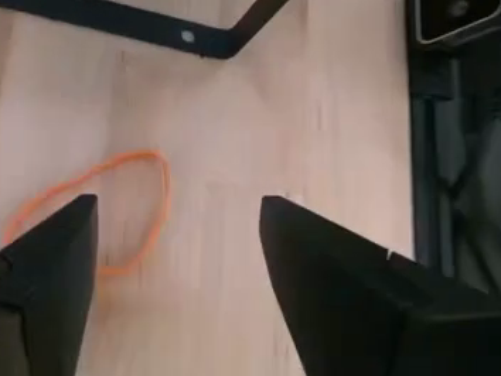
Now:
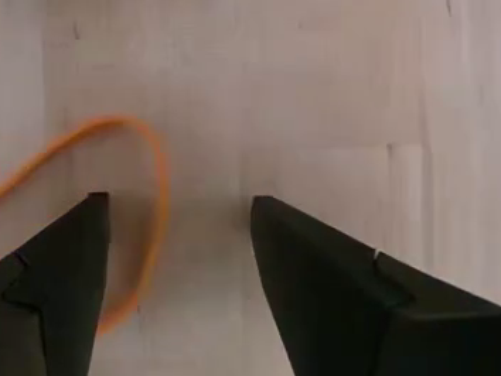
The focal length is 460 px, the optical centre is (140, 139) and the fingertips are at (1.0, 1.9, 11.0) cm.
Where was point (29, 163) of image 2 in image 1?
[92, 170]
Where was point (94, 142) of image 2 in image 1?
[130, 164]
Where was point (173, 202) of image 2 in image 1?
[171, 200]
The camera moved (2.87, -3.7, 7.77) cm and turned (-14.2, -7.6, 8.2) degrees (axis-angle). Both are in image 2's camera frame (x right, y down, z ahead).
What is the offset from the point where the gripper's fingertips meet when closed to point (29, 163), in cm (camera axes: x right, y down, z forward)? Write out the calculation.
Match in image 1: (92, 170)
Lens distortion: small
With the camera's turn undone = (92, 170) rotated by (14.2, 7.6, -8.2) degrees = (150, 58)
Disparity in x = 150 - 29 = 121 px
Pixels from centre = 150 - 140 = 10 px
Depth = (focal length * move right - pixels from centre * move ahead) / disparity = (460 * 2.87 - 10 * 7.77) / 121 = (1320.2 - 77.7) / 121 = 1242.5 / 121 = 10.3 cm
Right of the camera = (x - centre x) * depth / focal length = (29 - 140) * 10.3 / 460 = -2.5 cm
Down from the camera = (y - centre y) * depth / focal length = (163 - 139) * 10.3 / 460 = 0.5 cm
Offset = (right, down, depth) - fingertips = (-2.5, 0.5, 10.3) - (1.0, 1.9, 11.0) = (-3.5, -1.4, -0.7) cm
Between the fingers? maybe
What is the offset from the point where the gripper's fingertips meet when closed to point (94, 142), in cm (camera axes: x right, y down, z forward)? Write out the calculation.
Match in image 1: (130, 164)
Lens distortion: small
With the camera's turn undone = (130, 164) rotated by (14.2, 7.6, -8.2) degrees = (187, 46)
Disparity in y = 46 - 142 = -96 px
Pixels from centre = 46 - 139 = -93 px
Depth = (focal length * move down - pixels from centre * move ahead) / disparity = (460 * (-3.7) - (-93) * 7.77) / (-96) = (-1702 - (-722.61)) / (-96) = -979.39 / (-96) = 10.2 cm
Right of the camera = (x - centre x) * depth / focal length = (94 - 140) * 10.2 / 460 = -1.0 cm
Down from the camera = (y - centre y) * depth / focal length = (142 - 139) * 10.2 / 460 = 0.1 cm
Offset = (right, down, depth) - fingertips = (-1.0, 0.1, 10.2) - (1.0, 1.9, 11.0) = (-2.0, -1.8, -0.8) cm
Between the fingers? no
